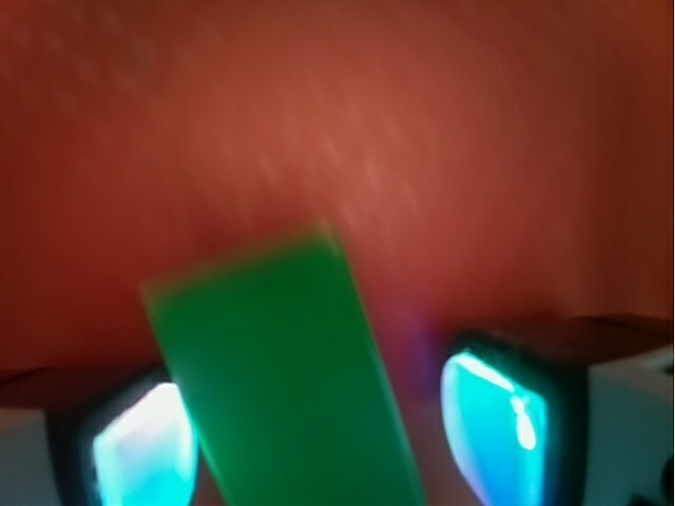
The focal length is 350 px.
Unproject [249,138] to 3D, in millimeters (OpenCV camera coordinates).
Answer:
(-15, -25, 73)

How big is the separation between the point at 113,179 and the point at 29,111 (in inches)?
0.92

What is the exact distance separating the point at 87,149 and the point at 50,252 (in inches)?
0.91

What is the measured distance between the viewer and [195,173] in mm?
72

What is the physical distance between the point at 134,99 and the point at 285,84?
3.1cm

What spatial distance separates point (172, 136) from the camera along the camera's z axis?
7.1 centimetres

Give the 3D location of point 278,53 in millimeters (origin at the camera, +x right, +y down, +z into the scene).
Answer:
(-9, -43, 71)

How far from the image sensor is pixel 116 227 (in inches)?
2.81

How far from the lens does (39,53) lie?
6.5cm

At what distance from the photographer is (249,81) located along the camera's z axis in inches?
2.81

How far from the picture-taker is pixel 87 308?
0.237 feet

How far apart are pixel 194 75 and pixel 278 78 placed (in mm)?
17

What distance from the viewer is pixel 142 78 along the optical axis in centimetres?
6.9

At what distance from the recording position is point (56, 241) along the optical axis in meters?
0.070

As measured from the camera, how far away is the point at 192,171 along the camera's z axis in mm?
72

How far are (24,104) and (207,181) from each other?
42 millimetres

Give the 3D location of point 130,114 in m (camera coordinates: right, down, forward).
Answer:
(-0.039, -0.030, 0.069)

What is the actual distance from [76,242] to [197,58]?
46mm
